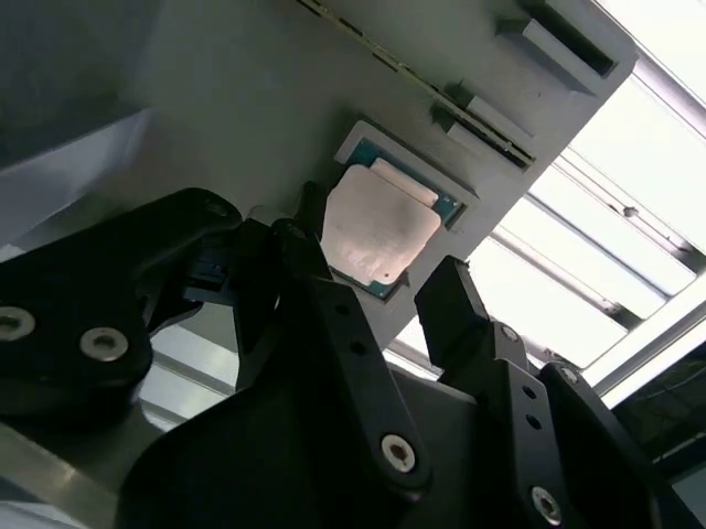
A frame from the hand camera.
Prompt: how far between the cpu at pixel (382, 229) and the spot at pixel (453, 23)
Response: 0.077 meters

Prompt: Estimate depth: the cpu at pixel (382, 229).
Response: 0.172 meters

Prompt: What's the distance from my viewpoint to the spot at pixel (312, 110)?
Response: 0.165 meters

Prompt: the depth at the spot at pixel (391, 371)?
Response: 0.086 meters

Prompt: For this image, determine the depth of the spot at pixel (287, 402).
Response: 0.072 meters

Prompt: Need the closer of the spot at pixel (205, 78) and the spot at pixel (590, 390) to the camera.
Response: the spot at pixel (590, 390)

